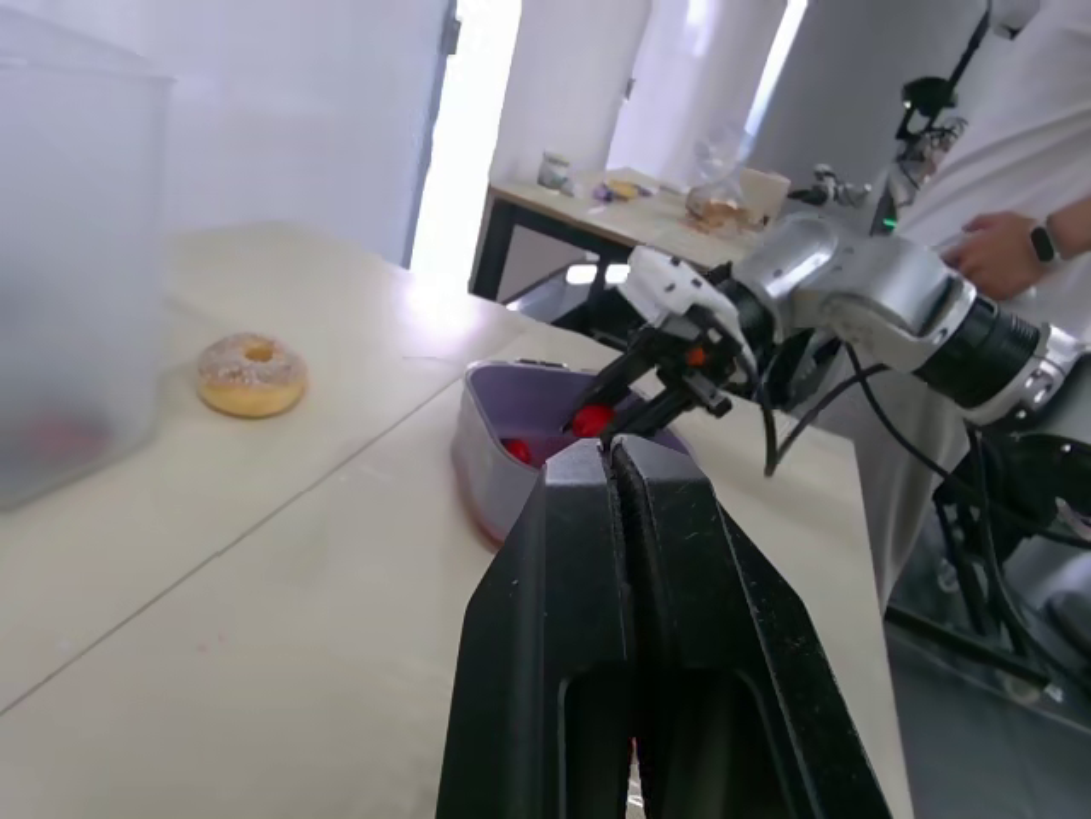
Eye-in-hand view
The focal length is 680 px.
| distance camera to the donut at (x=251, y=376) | 18.7 inches. |
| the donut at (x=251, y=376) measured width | 2.9 inches. |
